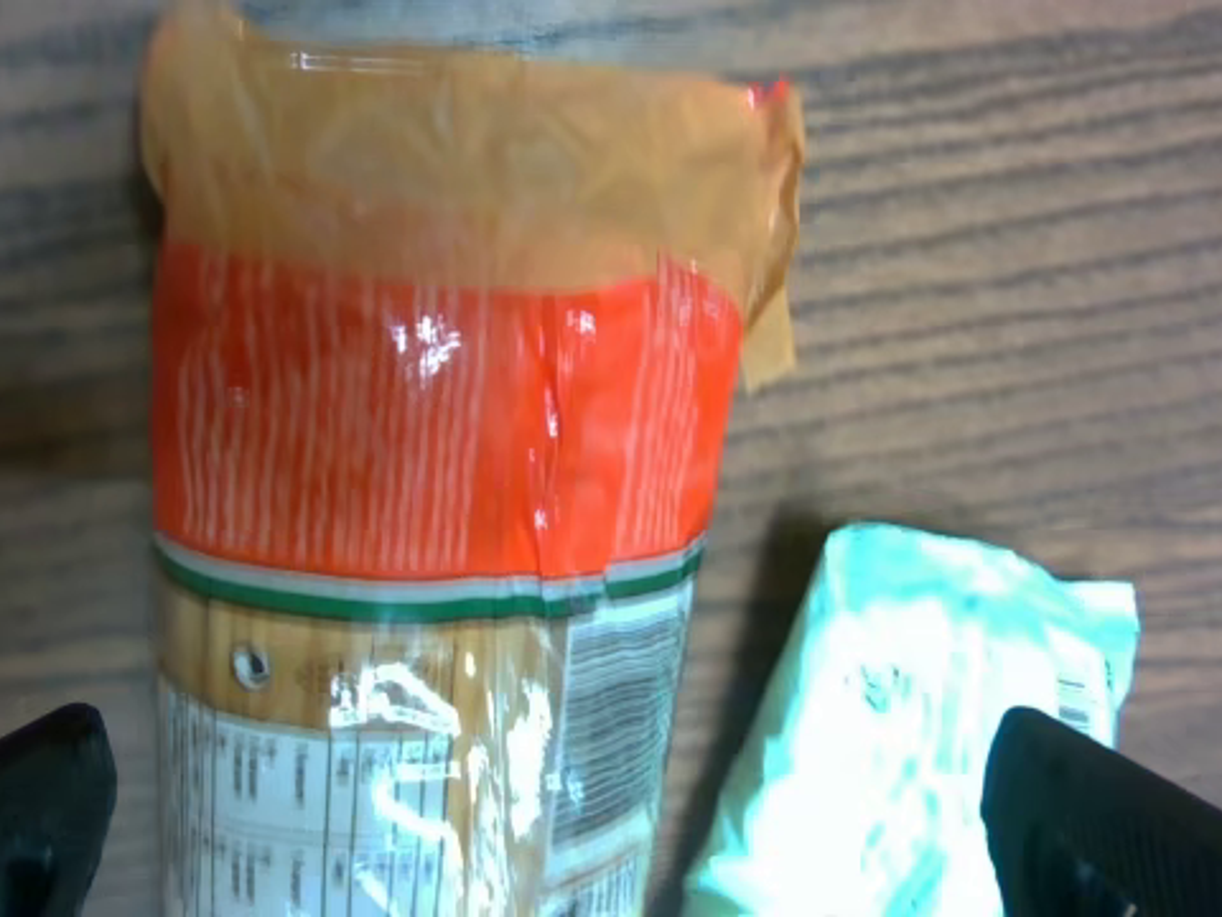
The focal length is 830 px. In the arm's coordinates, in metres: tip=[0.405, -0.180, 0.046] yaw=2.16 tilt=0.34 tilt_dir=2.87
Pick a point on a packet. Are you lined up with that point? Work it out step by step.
Packet: pixel (479, 240)
Spot straight below the gripper: (496, 677)
Error right in the image: about -0.001 m
Error up in the image: about 0.057 m
Image right, in the arm's axes = (cos(yaw), sin(yaw)) = (cos(2.16), sin(2.16)) = (-0.556, 0.831)
Image up, in the arm's axes = (-sin(yaw), cos(yaw)) = (-0.831, -0.556)
Move = error right * image right + error up * image up = -0.001 * (-0.556, 0.831) + 0.057 * (-0.831, -0.556) = (-0.047, -0.033) m
New position = tip + move = (0.405, -0.180) + (-0.047, -0.033) = (0.358, -0.213) m
Length of the move = sqrt((-0.047)^2 + (-0.033)^2) = 0.057 m
Lined up (within 0.02 m)? 0.057 >= 0.02, so no
